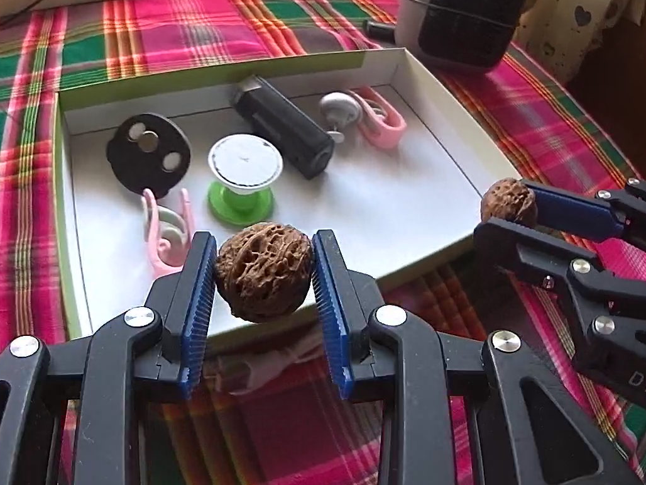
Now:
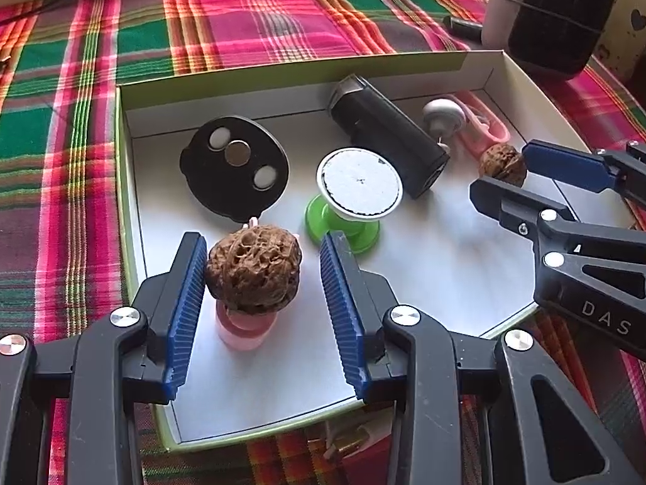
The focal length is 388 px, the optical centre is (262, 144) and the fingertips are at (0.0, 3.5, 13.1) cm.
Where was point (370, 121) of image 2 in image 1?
[264, 113]
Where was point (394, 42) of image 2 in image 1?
[308, 46]
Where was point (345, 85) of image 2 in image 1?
[245, 85]
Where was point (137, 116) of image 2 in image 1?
[74, 116]
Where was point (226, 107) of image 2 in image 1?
[147, 106]
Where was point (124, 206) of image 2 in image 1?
[59, 189]
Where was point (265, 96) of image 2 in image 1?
[180, 96]
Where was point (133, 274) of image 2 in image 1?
[65, 242]
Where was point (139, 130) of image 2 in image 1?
[76, 128]
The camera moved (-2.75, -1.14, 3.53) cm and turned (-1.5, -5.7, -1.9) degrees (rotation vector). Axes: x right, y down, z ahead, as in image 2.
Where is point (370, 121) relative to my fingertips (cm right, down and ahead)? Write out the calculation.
In image 1: (264, 113)
Lens distortion: small
With the camera's turn undone = (264, 113) rotated by (1.5, 5.7, 1.9) degrees = (304, 103)
Parallax in x = 304 − 370 = -66 px
Pixels from centre = 304 − 262 = 42 px
Depth = (focal length × move right − pixels from centre × move ahead) / parallax = (388 × (-2.75) − 42 × 3.53) / (-66) = (-1067 − 148.26) / (-66) = -1215.26 / (-66) = 18.4 cm
Right of the camera = (x − centre x) × depth / focal length = (370 − 262) × 18.4 / 388 = 5.1 cm
Down from the camera = (y − centre y) × depth / focal length = (121 − 144) × 18.4 / 388 = -1.1 cm
Offset = (right, down, depth) − fingertips = (5.1, -1.1, 18.4) − (0.0, 3.5, 13.1) = (5.1, -4.6, 5.3) cm
Would closing now pinch that exact spot? no
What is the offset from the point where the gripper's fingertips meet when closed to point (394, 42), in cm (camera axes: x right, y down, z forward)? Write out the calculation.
In image 1: (308, 46)
Lens distortion: too large to triangulate
Depth ≈ 27.5 cm
Right of the camera ≈ 10.1 cm
Down from the camera ≈ -7.7 cm
Offset = (right, down, depth) − fingertips = (10.1, -7.7, 27.5) − (0.0, 3.5, 13.1) = (10.1, -11.2, 14.4) cm
Would closing now pinch that exact spot? no
